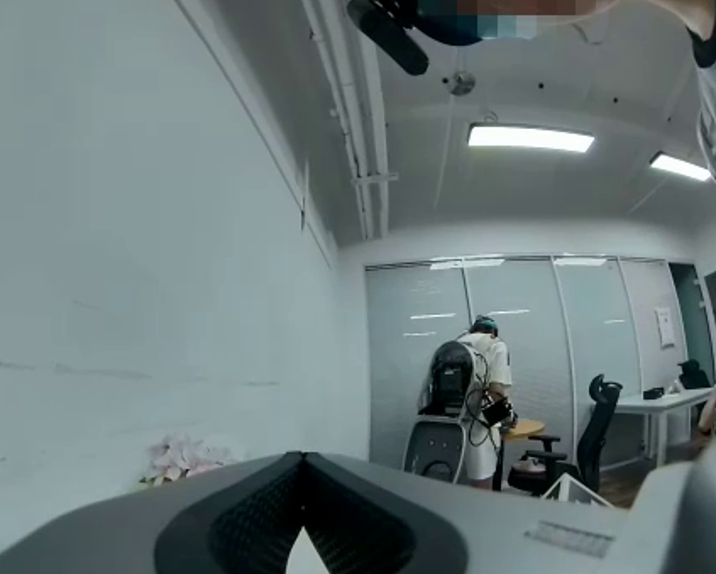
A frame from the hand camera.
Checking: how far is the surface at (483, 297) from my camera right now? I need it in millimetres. Around 2628 millimetres
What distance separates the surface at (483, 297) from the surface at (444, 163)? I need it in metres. Around 1.327 metres
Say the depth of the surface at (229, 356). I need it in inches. Around 26.3 inches
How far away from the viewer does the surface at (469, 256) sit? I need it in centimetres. Around 275.3 centimetres
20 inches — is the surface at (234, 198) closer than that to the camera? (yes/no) No
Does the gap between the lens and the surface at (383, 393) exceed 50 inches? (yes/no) Yes
